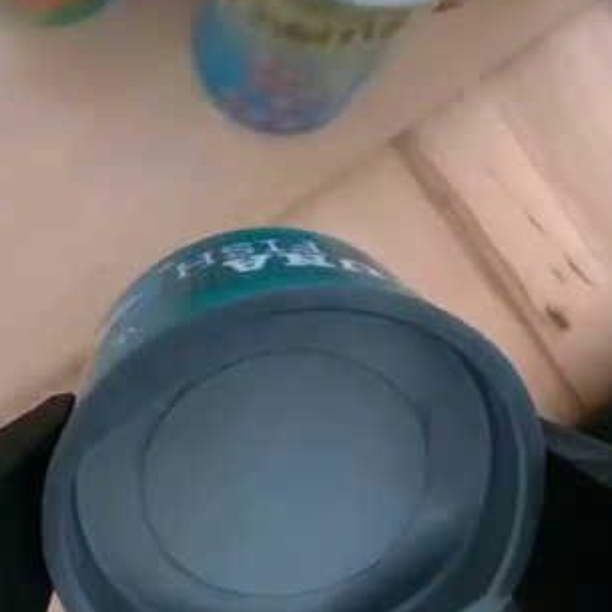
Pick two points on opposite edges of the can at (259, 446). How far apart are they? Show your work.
Physical size ≈ 6.1 cm
Endpoints: (59, 446), (542, 446)
Size in the image = 542 − 59 = 483 px
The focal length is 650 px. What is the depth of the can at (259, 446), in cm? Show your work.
Distance = focal length × physical size ÷ size in the image = 650 × 6.1 ÷ 483 = 8.2 cm
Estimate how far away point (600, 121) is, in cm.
31.2
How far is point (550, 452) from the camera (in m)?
0.083
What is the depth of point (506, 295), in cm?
30.0
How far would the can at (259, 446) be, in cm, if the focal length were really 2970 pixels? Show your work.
Distance = focal length × physical size ÷ size in the image = 2970 × 6.1 ÷ 483 = 37.5 cm
